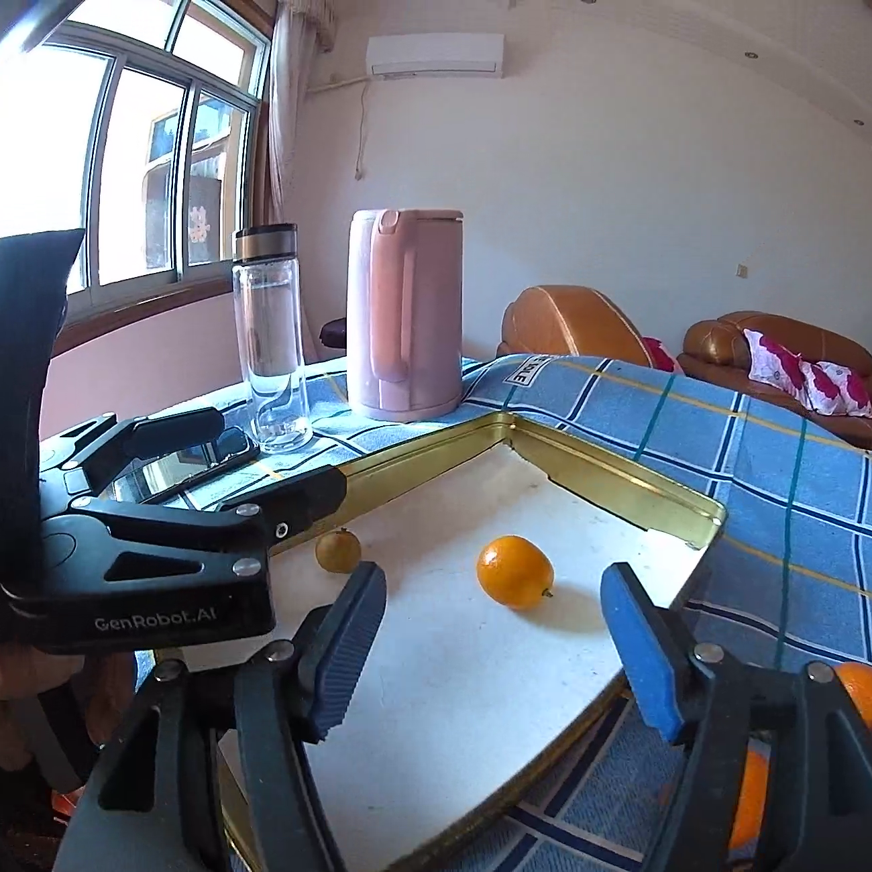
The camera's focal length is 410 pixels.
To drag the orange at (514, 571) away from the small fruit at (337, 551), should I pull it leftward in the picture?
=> no
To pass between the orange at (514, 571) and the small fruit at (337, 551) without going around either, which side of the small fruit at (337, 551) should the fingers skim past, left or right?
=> right
